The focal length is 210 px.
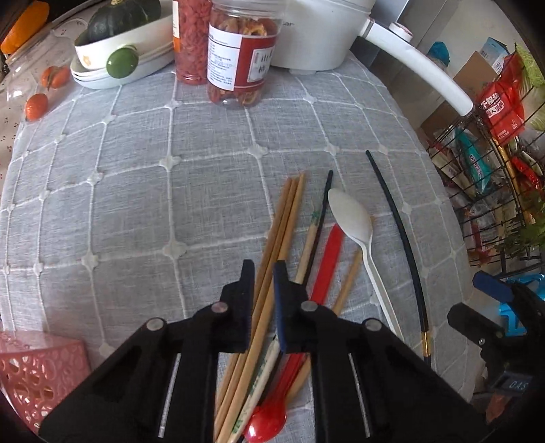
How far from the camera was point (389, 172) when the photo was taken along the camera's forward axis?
0.617 ft

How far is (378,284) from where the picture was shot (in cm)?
14.5

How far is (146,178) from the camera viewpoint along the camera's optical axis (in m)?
0.141

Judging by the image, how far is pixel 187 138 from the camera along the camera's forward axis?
15.9cm

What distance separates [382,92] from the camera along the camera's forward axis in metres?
0.247

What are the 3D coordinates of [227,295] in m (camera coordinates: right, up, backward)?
(-0.016, -0.037, -0.090)

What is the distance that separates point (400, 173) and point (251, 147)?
162 millimetres

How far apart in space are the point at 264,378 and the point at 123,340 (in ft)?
0.325

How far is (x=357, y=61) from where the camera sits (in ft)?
0.880

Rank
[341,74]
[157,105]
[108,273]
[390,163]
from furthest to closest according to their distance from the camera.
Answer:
1. [341,74]
2. [390,163]
3. [157,105]
4. [108,273]

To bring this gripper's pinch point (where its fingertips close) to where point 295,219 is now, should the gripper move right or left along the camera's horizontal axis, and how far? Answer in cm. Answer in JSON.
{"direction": "right", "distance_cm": 2.3}

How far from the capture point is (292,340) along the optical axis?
6.7cm

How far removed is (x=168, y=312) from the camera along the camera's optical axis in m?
0.115

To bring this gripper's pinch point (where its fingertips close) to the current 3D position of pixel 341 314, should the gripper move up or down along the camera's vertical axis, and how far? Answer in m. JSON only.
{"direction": "down", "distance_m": 0.039}

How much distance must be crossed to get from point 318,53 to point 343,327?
0.260m

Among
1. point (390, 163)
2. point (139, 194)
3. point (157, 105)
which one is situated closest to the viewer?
point (139, 194)

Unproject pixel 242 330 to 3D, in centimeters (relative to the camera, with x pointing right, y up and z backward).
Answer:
(-0.8, -4.5, -7.2)

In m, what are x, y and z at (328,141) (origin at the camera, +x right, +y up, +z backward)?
(0.062, 0.069, -0.185)

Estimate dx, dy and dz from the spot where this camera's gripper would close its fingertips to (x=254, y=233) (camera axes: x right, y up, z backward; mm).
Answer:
(-6, 21, -13)

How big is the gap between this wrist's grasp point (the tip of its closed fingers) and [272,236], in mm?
25

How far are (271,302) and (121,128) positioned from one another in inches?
7.69

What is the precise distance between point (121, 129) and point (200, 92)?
8.7 centimetres

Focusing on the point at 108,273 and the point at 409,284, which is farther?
the point at 409,284

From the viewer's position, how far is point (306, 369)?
11.2cm

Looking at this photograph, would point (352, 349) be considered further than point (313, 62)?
No

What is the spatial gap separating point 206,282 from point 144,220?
0.202 feet

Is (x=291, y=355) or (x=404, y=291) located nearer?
(x=291, y=355)
